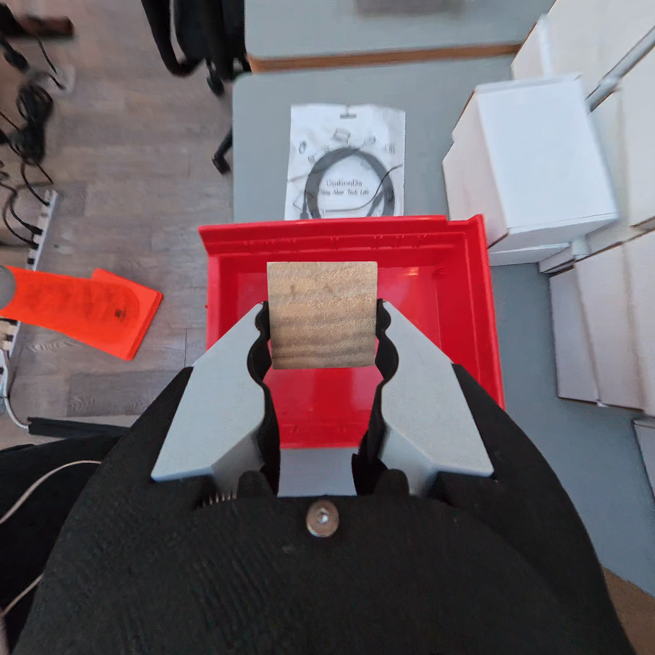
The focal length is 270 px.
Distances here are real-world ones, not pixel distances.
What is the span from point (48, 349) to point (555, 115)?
1.62 metres

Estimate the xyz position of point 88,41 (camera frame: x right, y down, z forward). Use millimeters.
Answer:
(-1126, -1346, 1295)

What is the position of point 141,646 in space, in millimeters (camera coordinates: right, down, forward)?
(-25, 43, 37)

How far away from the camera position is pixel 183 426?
0.235ft

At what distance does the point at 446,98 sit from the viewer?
39.4cm

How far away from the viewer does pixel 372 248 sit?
31.7 centimetres

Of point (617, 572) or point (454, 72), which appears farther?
point (454, 72)

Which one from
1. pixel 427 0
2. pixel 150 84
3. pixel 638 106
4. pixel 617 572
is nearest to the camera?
pixel 638 106

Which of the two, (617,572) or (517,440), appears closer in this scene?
(517,440)

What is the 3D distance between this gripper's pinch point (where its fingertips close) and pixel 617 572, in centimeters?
46.7

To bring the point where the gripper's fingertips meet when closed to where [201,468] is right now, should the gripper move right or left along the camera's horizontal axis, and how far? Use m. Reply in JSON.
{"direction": "left", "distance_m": 0.027}

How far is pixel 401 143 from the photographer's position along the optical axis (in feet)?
1.26

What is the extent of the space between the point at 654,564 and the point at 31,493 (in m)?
0.69

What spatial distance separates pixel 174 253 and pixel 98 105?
2.672ft

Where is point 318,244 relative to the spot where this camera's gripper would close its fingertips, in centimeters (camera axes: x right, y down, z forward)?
(-0.8, -7.9, 15.2)

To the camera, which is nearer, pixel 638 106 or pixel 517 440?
pixel 517 440

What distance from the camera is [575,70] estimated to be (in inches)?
11.90

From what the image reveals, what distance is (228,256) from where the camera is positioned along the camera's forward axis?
0.32 meters

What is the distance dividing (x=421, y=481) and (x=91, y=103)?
1933 mm

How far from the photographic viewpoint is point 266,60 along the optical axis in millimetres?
396

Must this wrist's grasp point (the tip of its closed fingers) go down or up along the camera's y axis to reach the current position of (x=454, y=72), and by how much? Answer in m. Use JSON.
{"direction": "up", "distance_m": 0.356}

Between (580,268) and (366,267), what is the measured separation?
1.021 feet

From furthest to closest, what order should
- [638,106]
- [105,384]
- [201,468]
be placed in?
[105,384] > [638,106] > [201,468]

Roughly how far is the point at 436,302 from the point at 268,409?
0.33 metres

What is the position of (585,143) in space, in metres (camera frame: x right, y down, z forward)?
(0.250, -0.177, 0.266)

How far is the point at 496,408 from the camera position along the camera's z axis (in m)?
0.08

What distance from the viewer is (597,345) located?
0.928 ft
